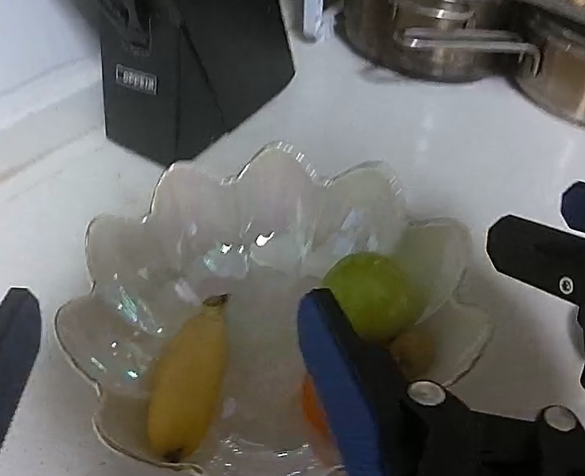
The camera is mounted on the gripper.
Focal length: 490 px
**Question:** Let me know the depth of the black knife block at (195,34). Give it in cm.
**Answer:** 30.3 cm

**Question:** Would the banana at (189,376) be more than 50 cm from the camera in this shot?
**Answer:** No

**Question:** Between the banana at (189,376) and the point at (385,157), what's the distance? Give it in cm.
**Answer:** 25.0 cm

**Question:** Work out how far the point at (135,142) is from the camera's viewpoint. Give it in cm.
**Answer:** 36.6 cm

**Question:** depth of the point at (214,22)
Give it in cm.
**Answer:** 31.4 cm

**Question:** Find the distance between the green round fruit at (369,296) and the camera. Give it in cm.
**Answer:** 23.2 cm

**Question:** Quick check: how far is the point at (495,105) from the point at (214,22)? Give it in cm.
**Answer:** 30.0 cm

